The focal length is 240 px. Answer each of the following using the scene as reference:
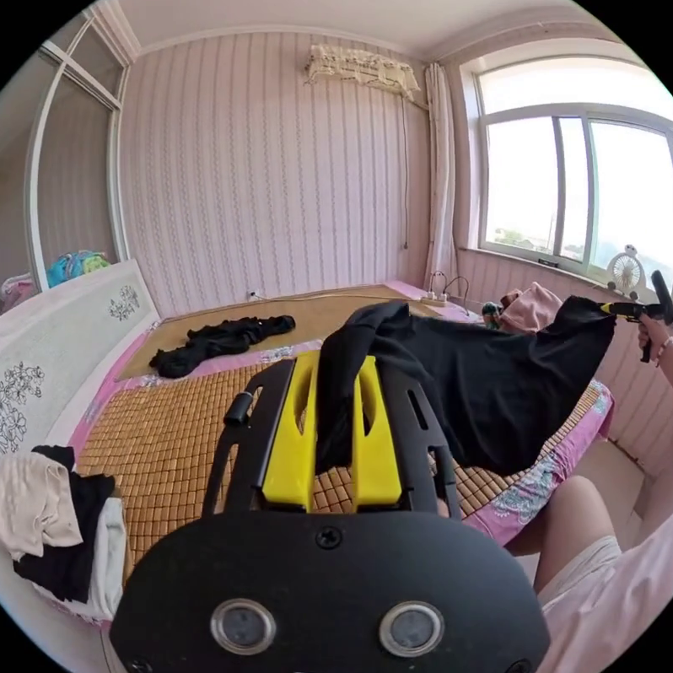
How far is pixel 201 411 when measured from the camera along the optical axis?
0.832 m

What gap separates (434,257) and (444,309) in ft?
2.964

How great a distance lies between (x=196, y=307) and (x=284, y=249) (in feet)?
3.287

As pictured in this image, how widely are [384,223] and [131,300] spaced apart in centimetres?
246.0

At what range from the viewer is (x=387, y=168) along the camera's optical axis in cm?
206.9

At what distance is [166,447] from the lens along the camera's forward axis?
0.653 m

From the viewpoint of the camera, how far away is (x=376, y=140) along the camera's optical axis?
6.269 feet

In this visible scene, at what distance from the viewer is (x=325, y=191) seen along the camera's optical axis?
2007 millimetres

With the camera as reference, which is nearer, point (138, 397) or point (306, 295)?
point (138, 397)

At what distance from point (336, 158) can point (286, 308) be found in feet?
4.918

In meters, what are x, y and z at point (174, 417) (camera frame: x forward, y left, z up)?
(0.793, 0.659, -0.318)

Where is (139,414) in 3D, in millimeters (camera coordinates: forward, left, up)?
(791, 866, -326)

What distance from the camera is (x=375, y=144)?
193.0 cm

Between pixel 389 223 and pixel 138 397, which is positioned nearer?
pixel 138 397

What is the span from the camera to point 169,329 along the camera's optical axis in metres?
1.668

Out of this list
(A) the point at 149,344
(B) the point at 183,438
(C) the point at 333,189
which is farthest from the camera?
(C) the point at 333,189

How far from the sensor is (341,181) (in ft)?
6.582

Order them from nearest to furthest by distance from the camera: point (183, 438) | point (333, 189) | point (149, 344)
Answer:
point (183, 438)
point (149, 344)
point (333, 189)

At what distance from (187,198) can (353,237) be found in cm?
159.7

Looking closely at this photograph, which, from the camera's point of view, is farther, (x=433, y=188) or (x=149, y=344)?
(x=433, y=188)

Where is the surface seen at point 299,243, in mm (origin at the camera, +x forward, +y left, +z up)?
(2138, 345, 879)

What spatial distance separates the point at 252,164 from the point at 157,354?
1.704 meters

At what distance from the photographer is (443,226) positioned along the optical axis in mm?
2207
